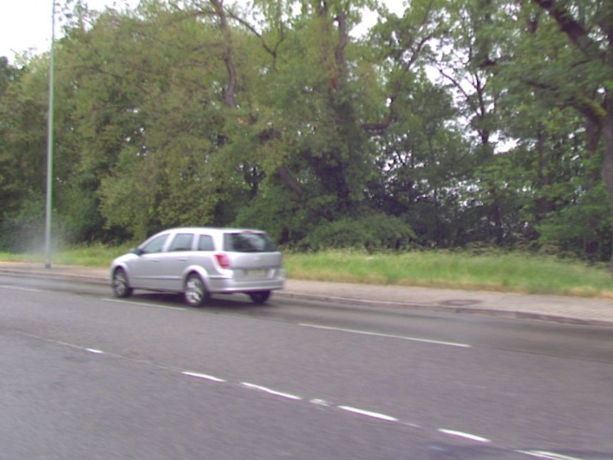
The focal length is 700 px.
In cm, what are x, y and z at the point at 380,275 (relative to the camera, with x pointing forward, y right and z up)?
(1747, 189, -111)

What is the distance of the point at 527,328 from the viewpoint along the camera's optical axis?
35.1 ft

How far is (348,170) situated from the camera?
1207 inches

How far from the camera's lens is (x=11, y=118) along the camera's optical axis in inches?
1789

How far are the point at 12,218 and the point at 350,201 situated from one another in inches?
936

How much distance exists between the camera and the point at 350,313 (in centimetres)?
1296

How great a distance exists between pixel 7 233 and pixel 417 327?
4005 centimetres

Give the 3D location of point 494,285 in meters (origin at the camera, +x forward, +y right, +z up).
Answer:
(14.55, 3.99, -1.15)

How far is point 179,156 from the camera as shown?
3324cm

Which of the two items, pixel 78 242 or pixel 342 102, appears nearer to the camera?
pixel 342 102

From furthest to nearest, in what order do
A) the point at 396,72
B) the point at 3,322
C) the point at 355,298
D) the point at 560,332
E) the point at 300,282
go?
the point at 396,72
the point at 355,298
the point at 300,282
the point at 3,322
the point at 560,332

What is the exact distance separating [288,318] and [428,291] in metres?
4.49

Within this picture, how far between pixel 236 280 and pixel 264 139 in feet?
63.5

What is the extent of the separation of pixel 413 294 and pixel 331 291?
87.6 inches

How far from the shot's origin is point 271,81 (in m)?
30.9

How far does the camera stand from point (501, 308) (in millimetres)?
12072

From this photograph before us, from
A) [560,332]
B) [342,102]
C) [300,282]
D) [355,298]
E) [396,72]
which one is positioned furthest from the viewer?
[396,72]

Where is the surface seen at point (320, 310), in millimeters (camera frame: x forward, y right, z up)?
(13635, 301, -1519)

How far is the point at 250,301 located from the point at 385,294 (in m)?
3.77

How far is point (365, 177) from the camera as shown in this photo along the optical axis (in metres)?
30.9

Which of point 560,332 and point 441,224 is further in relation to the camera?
point 441,224

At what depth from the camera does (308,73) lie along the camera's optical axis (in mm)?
30300

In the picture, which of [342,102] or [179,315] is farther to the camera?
[342,102]
